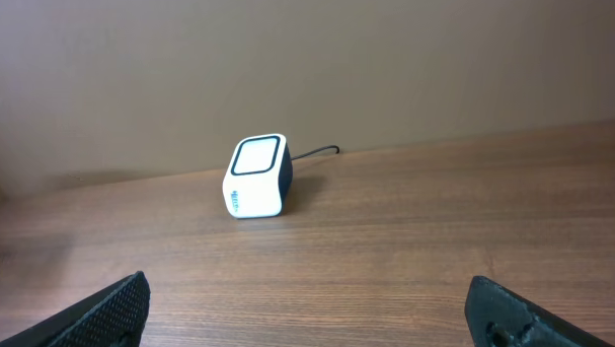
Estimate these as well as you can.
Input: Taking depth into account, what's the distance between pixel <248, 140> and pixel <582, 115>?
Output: I get 53.8 centimetres.
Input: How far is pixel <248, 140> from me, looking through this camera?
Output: 55.1 centimetres, roughly.
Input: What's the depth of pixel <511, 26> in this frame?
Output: Its depth is about 47.9 centimetres.
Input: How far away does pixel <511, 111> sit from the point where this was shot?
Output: 53.5 centimetres, roughly.
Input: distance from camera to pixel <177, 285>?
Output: I'd estimate 39.9 centimetres.
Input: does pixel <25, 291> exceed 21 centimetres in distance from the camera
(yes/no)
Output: yes
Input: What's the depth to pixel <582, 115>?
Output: Its depth is about 51.7 centimetres.
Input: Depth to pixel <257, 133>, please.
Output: Pixel <257, 133> sits about 64.8 centimetres away.
